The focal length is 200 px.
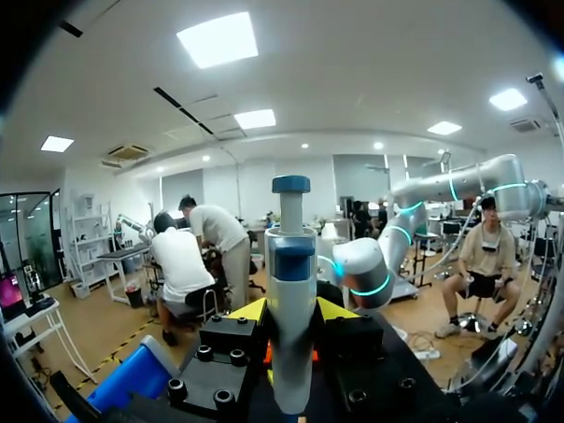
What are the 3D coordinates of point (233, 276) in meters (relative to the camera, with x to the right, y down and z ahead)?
(-0.463, 0.619, 1.785)

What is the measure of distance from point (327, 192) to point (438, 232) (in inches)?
121.57

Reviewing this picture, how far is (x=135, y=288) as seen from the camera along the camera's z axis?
207.7 cm

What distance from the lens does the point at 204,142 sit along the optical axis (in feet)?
12.14

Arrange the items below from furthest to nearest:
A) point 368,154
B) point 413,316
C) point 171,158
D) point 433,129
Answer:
point 368,154 > point 171,158 > point 433,129 > point 413,316

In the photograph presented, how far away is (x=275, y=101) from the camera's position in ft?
8.05

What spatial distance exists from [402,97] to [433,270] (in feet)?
9.18

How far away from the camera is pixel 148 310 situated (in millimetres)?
2011

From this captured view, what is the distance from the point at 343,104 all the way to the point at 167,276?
9.992 feet

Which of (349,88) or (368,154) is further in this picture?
(368,154)

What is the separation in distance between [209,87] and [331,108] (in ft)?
6.05

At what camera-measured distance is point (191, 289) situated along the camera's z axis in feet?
4.11

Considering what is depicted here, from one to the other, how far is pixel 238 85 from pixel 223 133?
159.9 cm

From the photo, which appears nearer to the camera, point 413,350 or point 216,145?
point 413,350

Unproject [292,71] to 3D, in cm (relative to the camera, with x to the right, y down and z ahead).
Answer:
(9.9, -153.4, 176.9)

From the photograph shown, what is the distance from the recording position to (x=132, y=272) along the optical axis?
355.0cm

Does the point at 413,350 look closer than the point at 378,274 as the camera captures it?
No

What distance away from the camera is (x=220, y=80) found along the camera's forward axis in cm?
176.9

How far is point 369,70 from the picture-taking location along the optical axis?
1643 mm

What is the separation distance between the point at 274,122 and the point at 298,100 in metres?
0.82

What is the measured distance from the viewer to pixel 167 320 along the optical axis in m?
1.51

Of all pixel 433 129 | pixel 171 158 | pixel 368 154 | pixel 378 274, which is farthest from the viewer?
pixel 368 154

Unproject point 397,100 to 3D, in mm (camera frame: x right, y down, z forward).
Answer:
(1665, -1681, 2229)
